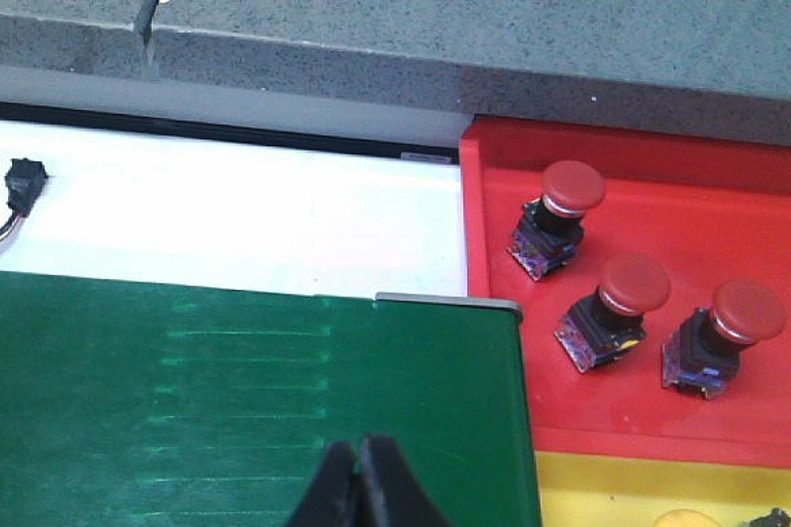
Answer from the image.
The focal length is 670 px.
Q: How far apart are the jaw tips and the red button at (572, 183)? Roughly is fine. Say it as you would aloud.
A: thirteen inches
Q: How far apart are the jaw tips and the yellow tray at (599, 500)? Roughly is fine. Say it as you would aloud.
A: twelve inches
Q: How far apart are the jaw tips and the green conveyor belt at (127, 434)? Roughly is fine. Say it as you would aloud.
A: eight inches
